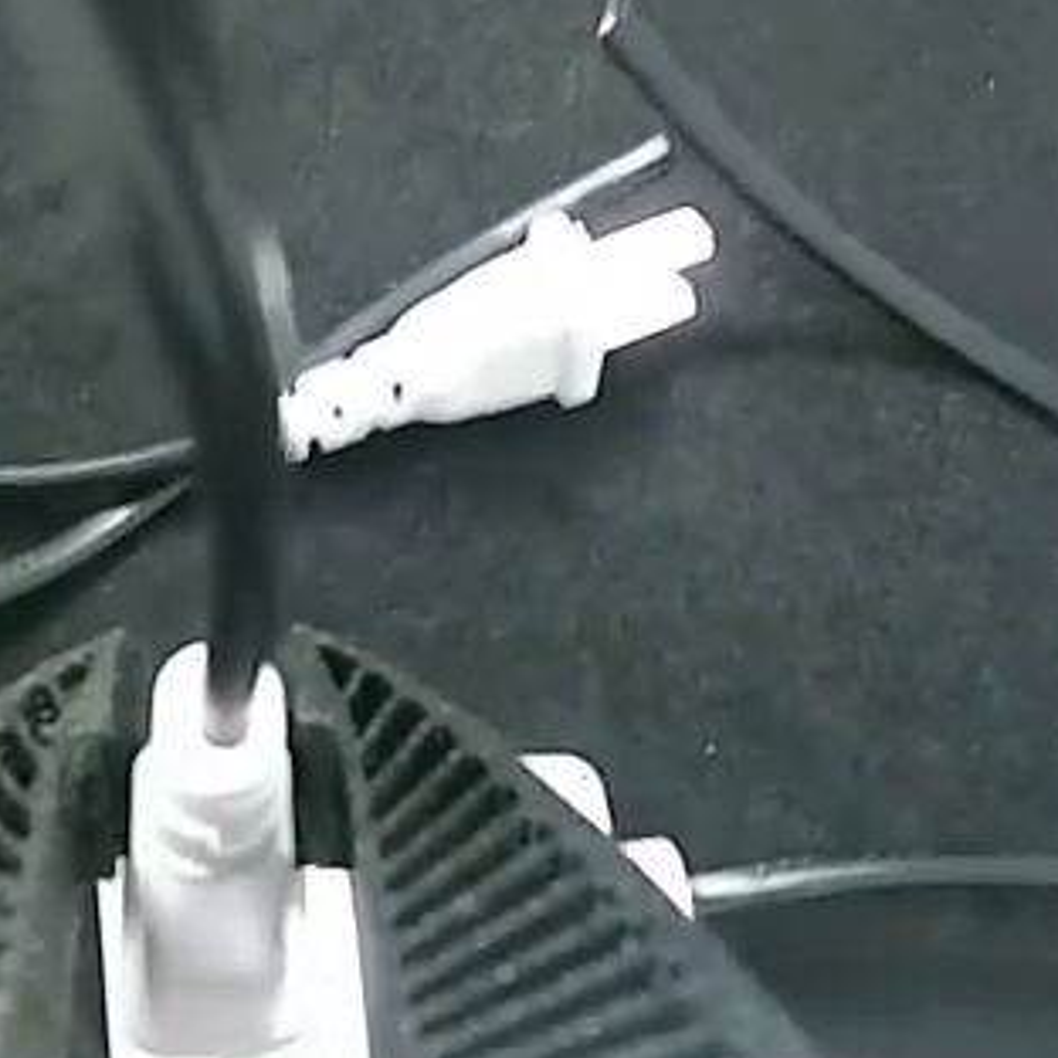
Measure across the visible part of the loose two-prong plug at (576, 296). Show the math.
Actual size ≈ 4.3 cm
Opposite edges: (377, 433), (696, 214)
Apparent size = √((696 - 377)² + (433 - 214)²) = 387 px
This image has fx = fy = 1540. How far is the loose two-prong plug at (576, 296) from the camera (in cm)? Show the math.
Depth = focal length · actual size / apparent size = 1540 · 4.3 / 387 = 17.1 cm
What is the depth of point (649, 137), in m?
0.200
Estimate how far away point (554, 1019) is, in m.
0.087
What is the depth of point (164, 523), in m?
0.173
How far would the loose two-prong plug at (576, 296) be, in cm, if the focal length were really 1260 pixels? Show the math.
Depth = focal length · actual size / apparent size = 1260 · 4.3 / 387 = 14.0 cm
